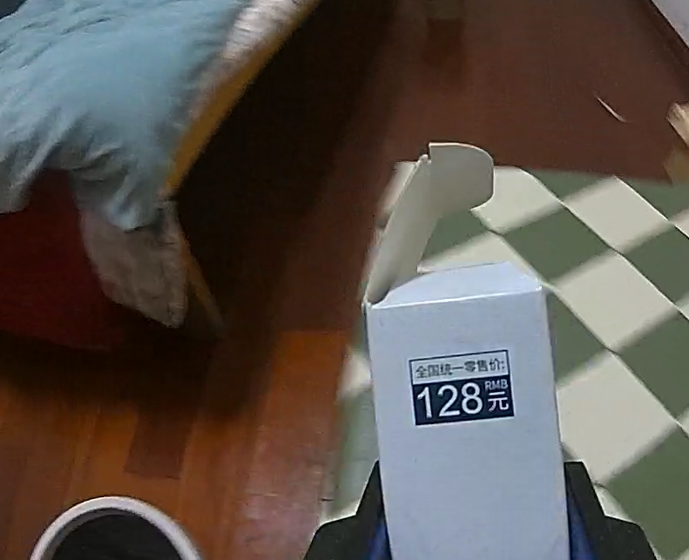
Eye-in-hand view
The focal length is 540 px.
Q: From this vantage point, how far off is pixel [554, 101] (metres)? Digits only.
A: 1.382
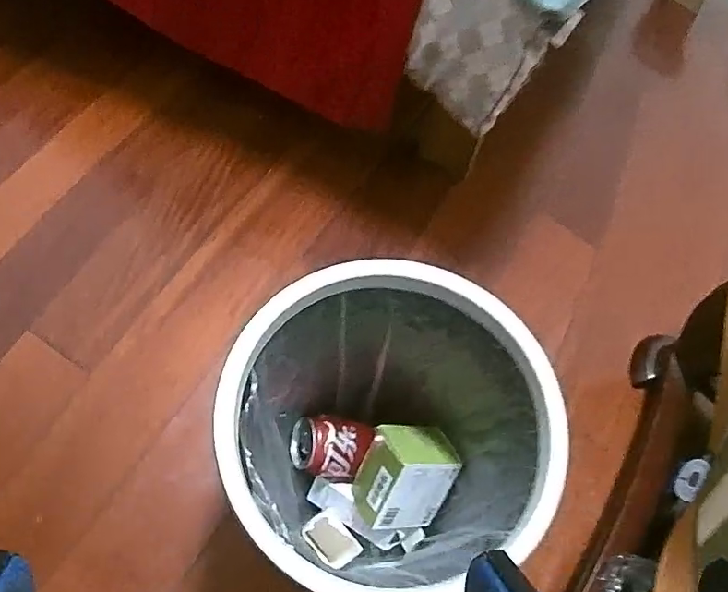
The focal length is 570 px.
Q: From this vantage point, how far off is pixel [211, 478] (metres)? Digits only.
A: 0.582
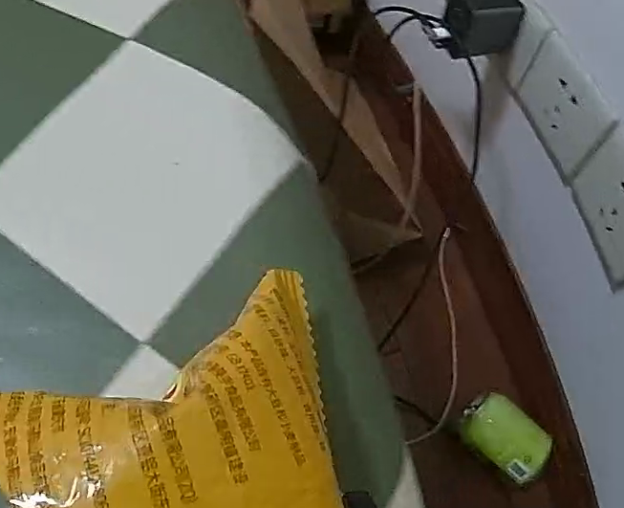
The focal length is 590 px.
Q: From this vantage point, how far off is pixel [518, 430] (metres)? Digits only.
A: 0.523
